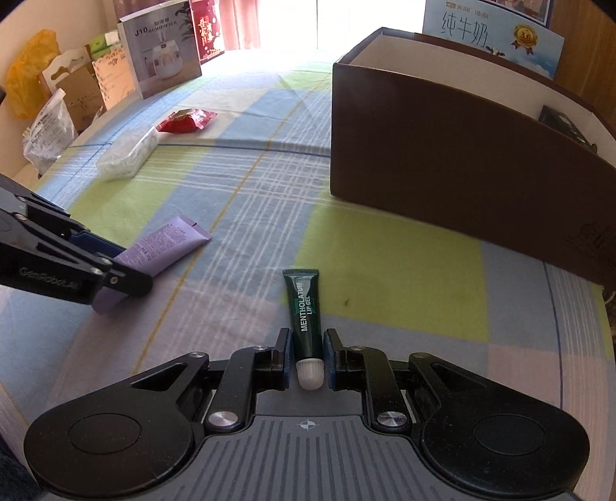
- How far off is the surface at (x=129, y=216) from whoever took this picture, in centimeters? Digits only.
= 24.9
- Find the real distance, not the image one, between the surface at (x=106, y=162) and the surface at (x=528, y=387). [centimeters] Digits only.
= 47.2
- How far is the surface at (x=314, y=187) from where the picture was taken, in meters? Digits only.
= 0.260
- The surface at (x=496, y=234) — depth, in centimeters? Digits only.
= 20.8
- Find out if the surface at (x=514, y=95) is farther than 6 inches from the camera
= yep
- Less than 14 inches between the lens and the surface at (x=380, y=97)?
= yep
